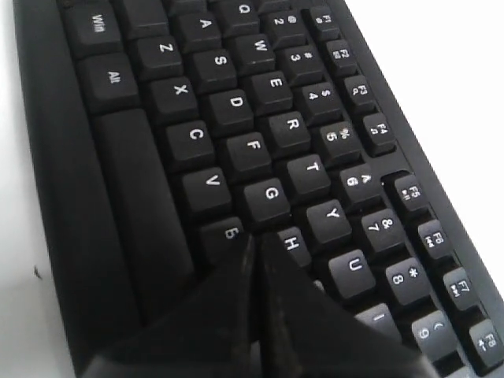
Operator: Which way should I jog the tool to line it up with the keyboard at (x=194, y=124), left or right?
Robot: left
Operator: Up or down relative to the camera picture to get the arm pointing at the keyboard?
Robot: up
